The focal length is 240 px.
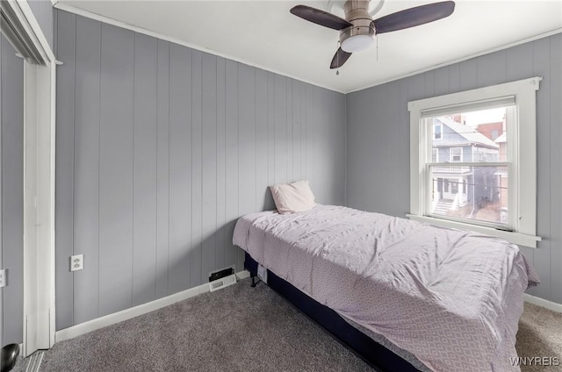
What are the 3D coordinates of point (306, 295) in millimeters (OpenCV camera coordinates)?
(196, 827, 1796)

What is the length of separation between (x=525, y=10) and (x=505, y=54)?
62 cm

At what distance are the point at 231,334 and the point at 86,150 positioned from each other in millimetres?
1742

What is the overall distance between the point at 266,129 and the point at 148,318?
216 cm

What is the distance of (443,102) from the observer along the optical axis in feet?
8.76

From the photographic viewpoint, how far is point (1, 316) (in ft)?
4.69

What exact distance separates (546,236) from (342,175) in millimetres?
2238

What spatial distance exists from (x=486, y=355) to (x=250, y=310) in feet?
5.31

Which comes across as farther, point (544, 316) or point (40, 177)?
point (544, 316)

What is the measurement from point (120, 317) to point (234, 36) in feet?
8.37

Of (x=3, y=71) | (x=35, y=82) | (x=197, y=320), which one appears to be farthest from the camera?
(x=197, y=320)

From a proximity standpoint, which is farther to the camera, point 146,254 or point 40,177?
point 146,254

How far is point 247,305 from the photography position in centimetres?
212

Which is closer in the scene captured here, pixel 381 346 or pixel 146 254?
pixel 381 346

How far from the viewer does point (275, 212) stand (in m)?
2.69

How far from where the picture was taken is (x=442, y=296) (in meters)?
1.10

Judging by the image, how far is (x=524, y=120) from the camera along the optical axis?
2182 millimetres

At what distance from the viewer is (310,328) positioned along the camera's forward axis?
182 cm

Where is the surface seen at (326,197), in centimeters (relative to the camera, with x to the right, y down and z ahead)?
(67, 18, 353)

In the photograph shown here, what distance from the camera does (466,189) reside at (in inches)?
105

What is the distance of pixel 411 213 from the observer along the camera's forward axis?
3025mm

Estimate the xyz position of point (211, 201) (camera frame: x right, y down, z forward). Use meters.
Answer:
(-0.70, 0.15, 2.39)

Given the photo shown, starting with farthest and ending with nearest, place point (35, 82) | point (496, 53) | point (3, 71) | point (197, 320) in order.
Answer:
1. point (496, 53)
2. point (197, 320)
3. point (35, 82)
4. point (3, 71)
